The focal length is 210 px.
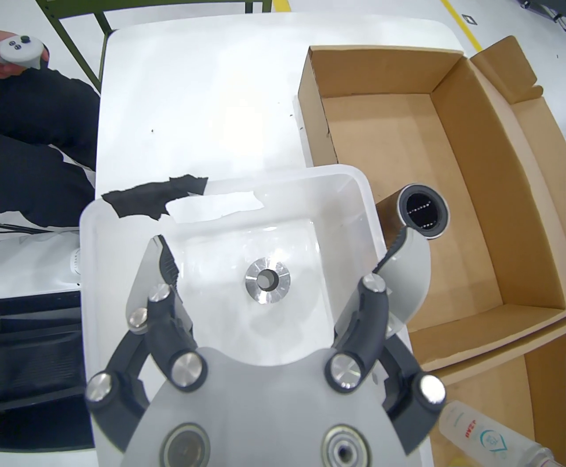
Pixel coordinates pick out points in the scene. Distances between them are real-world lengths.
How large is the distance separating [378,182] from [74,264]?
1.869 ft

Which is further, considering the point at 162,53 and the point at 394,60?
the point at 162,53

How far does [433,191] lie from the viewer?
0.184 meters

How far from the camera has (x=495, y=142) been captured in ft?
0.743

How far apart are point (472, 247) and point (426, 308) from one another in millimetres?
103

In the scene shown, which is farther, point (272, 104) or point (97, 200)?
point (272, 104)

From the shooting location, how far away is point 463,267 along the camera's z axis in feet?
0.782

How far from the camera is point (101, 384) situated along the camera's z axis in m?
0.063

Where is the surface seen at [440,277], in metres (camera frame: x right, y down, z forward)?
(0.190, 0.063, 0.234)

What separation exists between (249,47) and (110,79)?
19.8 cm

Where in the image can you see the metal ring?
(267,281)

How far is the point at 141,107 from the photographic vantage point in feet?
0.868

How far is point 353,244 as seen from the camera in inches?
6.61

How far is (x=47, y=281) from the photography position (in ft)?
1.313

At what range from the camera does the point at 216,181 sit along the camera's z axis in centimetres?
14.2

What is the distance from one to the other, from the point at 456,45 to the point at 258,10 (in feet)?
4.339

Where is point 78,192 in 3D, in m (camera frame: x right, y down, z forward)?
(-0.372, -0.057, 0.380)

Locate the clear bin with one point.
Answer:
[287, 176]

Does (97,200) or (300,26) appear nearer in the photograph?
(97,200)
